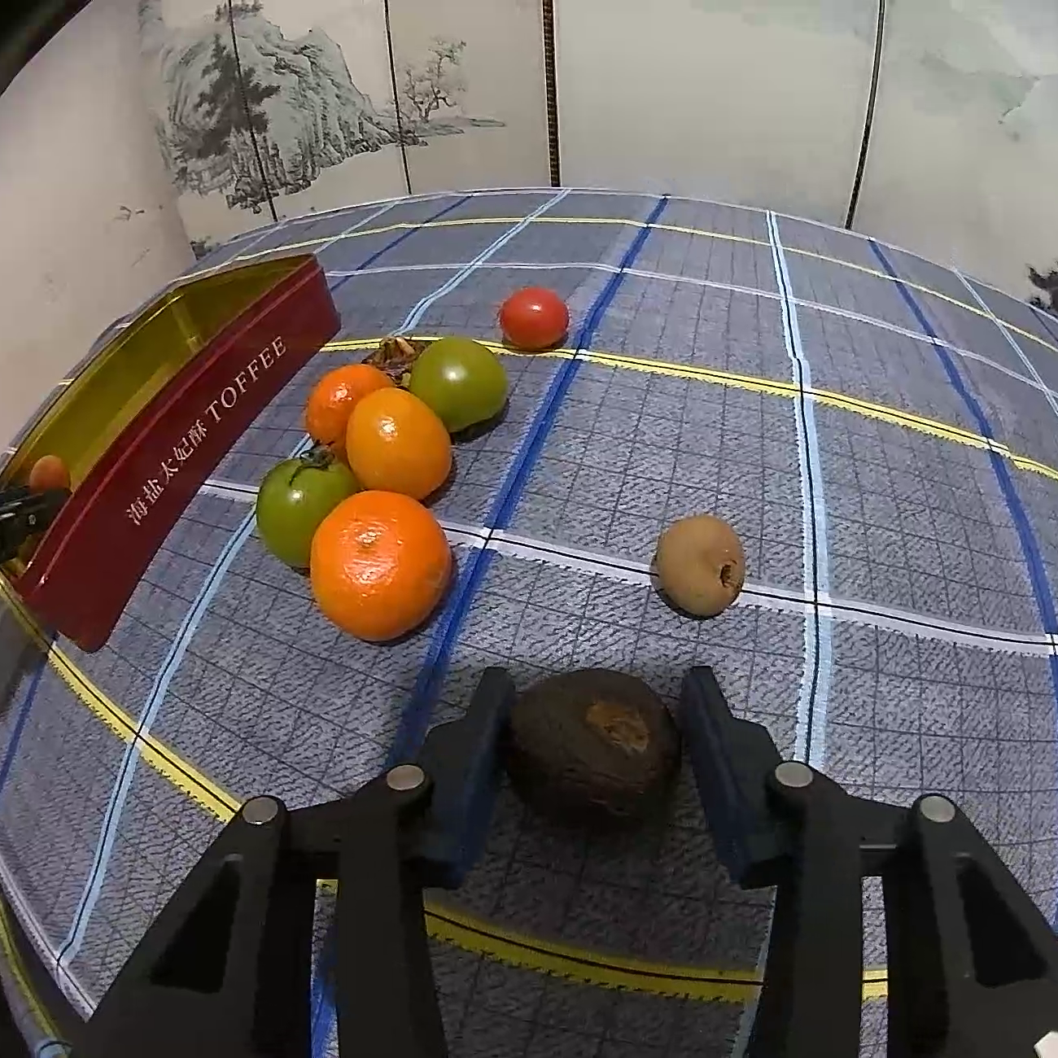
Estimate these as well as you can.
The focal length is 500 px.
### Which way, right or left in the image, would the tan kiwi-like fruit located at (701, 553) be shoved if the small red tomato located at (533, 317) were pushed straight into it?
right

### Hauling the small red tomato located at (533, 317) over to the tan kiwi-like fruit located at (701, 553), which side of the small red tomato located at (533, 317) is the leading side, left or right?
right

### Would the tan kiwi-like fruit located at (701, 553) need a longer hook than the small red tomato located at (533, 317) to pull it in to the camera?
no

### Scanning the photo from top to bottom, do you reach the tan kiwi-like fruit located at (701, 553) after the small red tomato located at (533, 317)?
yes

